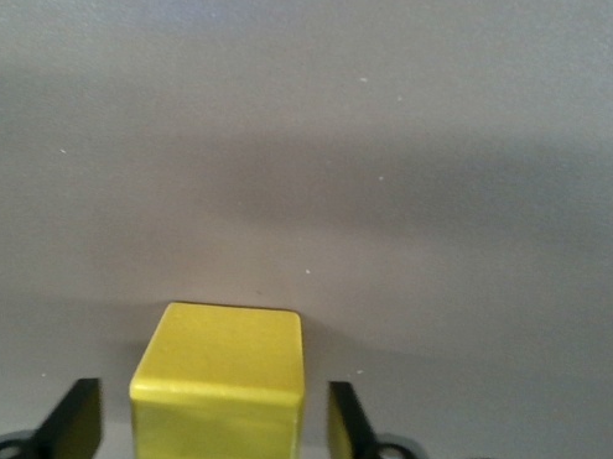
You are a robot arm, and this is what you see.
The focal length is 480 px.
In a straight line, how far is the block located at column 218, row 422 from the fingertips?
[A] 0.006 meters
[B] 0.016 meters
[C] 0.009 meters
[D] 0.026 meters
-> [D] 0.026 meters
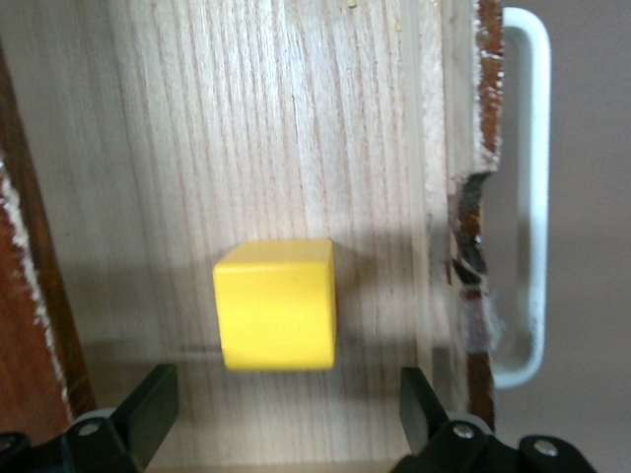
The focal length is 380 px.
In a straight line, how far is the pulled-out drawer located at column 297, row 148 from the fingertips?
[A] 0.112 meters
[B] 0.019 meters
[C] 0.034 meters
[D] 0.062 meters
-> [A] 0.112 meters
